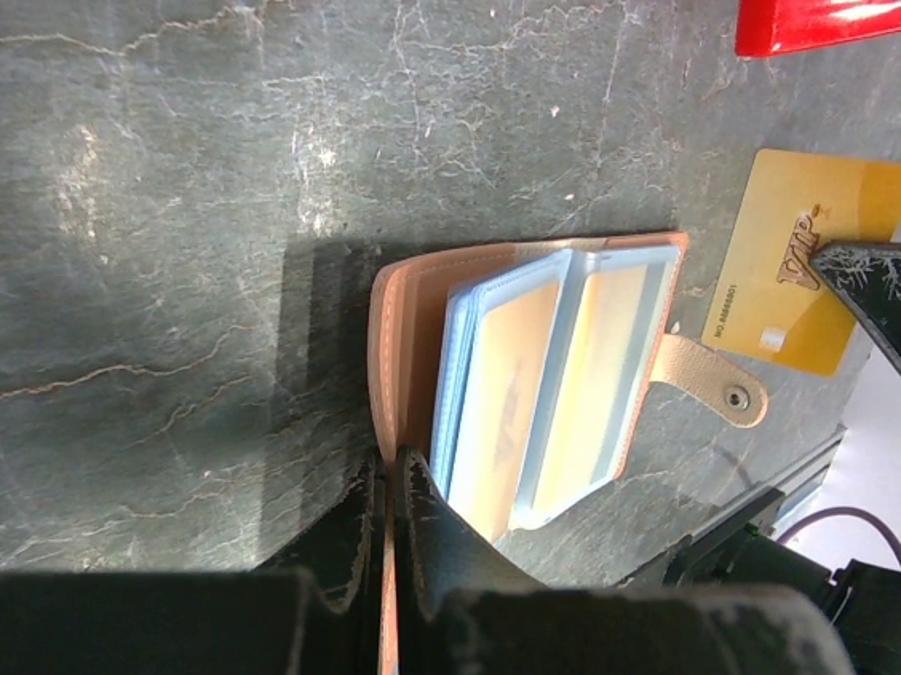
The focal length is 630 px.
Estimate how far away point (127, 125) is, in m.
0.096
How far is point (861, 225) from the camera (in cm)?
24.1
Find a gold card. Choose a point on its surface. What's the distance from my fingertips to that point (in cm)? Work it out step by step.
Where the fingertips would meet: at (390, 467), depth ≈ 14.9 cm
Gold card: at (786, 262), depth ≈ 25.7 cm
Ahead = object depth - fingertip depth = 25.7 - 14.9 = 10.8 cm
Right of the fingertips ≈ 16.3 cm
Down from the fingertips ≈ -7.0 cm
Straight-line distance = √(ahead² + right² + down²) = √(10.8² + 16.3² + (-7.0)²) = 20.8 cm
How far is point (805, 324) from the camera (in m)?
0.260
